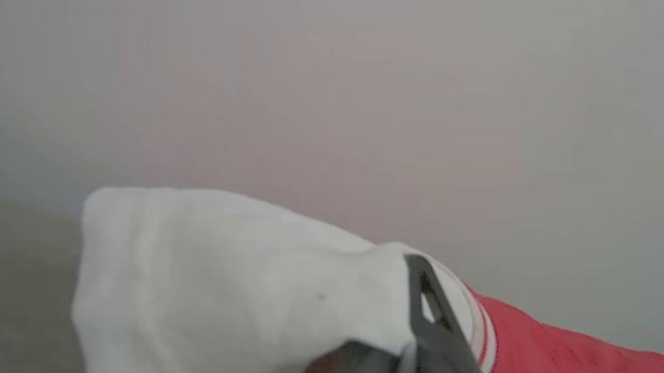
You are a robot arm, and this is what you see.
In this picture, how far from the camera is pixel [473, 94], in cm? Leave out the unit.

36.2

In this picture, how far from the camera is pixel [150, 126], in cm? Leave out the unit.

36.2

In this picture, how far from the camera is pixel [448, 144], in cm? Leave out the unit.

39.1

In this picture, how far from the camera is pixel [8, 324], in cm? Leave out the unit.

22.4

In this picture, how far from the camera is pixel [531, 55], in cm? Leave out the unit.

34.4

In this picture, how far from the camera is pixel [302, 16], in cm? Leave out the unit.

31.3

